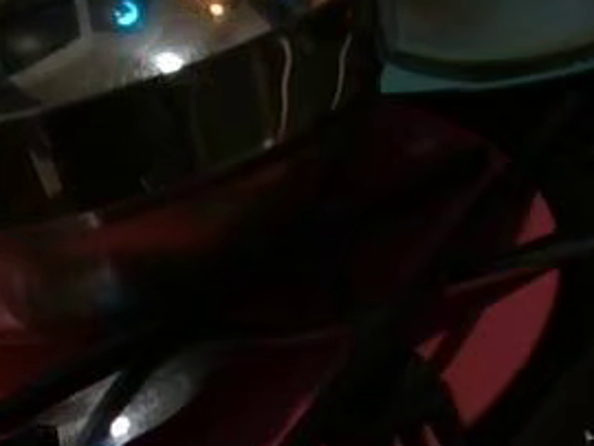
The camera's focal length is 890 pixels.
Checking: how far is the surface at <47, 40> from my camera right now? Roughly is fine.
Its depth is about 27cm.
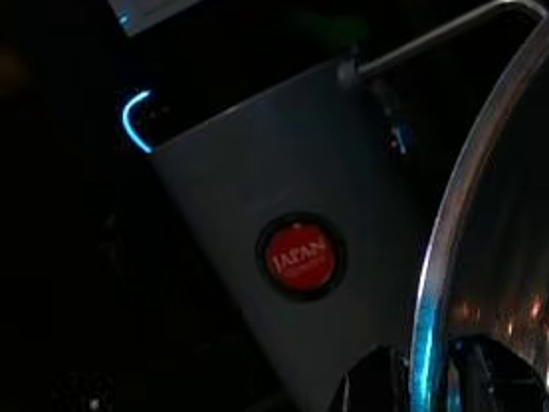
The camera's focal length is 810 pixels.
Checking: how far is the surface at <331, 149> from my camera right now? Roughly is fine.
Its depth is about 42cm.
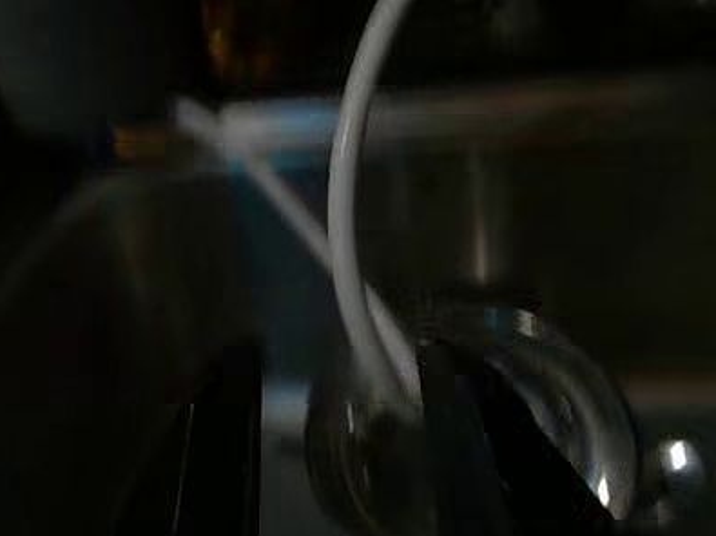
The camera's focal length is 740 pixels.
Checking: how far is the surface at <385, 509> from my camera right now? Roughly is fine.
Its depth is about 40cm.
